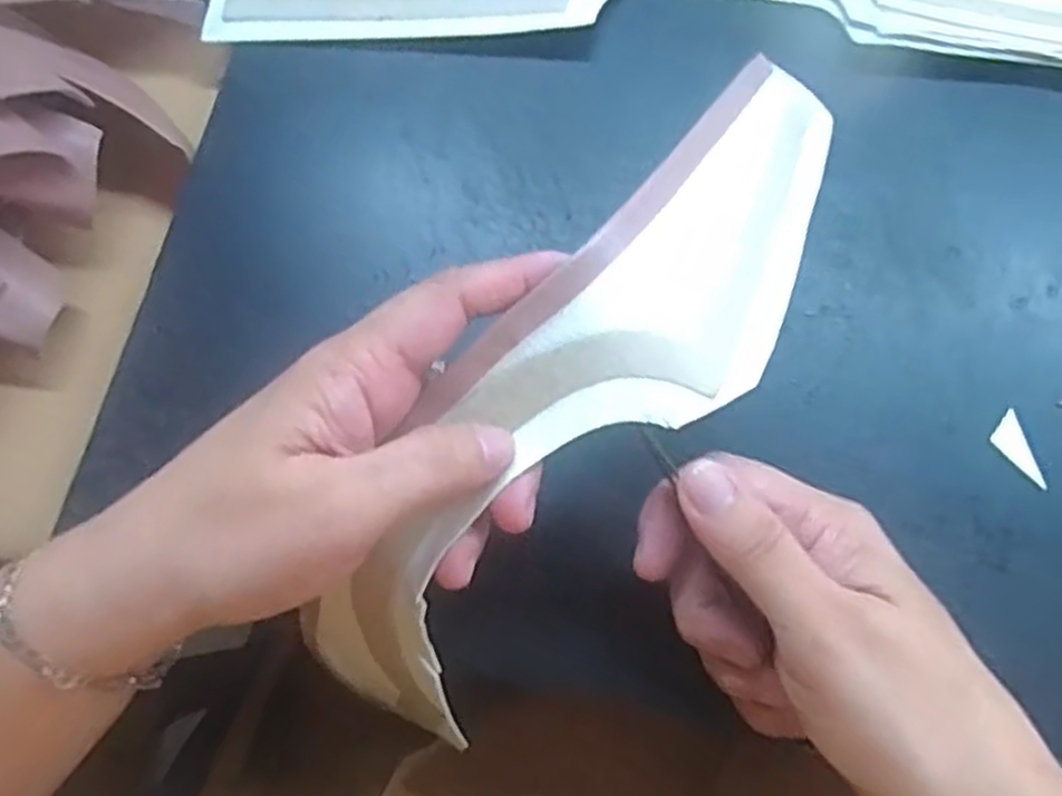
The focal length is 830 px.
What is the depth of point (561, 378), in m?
0.233
